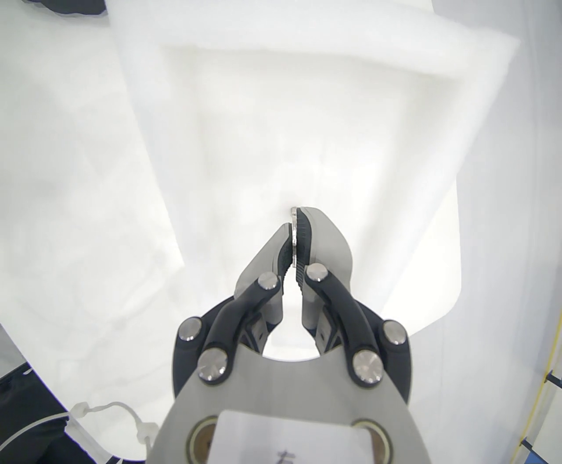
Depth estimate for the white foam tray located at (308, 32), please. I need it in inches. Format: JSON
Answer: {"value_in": 8.5}
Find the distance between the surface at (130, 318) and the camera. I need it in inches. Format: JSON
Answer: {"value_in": 8.5}
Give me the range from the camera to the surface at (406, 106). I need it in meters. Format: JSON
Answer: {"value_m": 0.266}
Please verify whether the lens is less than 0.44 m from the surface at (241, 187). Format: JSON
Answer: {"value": true}
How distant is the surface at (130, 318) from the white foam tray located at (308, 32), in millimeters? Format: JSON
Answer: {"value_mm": 363}
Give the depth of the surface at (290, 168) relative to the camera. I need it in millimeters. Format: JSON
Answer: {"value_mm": 237}
